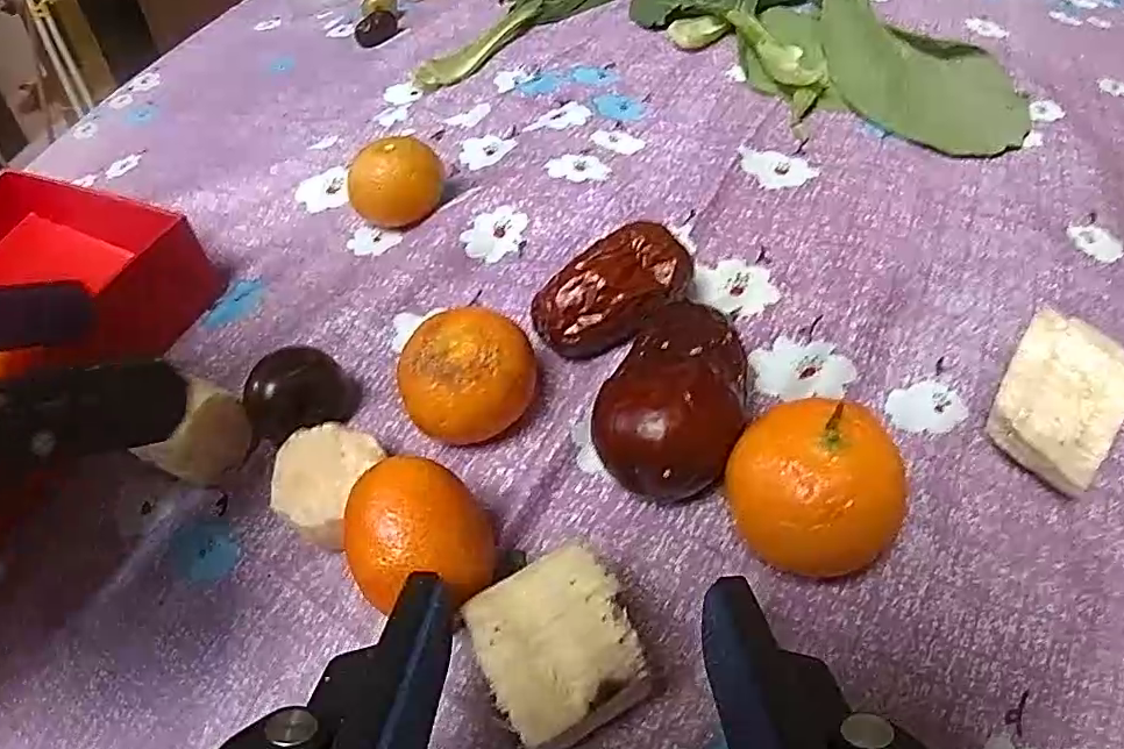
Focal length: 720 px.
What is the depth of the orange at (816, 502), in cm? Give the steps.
Real size ≈ 3.4 cm
Endpoints: (816, 398), (816, 576)
Size in the image = 576 - 398 = 178 px
Depth = focal length · real size / size in the image = 720 · 3.4 / 178 = 13.8 cm
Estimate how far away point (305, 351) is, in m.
0.177
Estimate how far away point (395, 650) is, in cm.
9.4
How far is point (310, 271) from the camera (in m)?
0.229
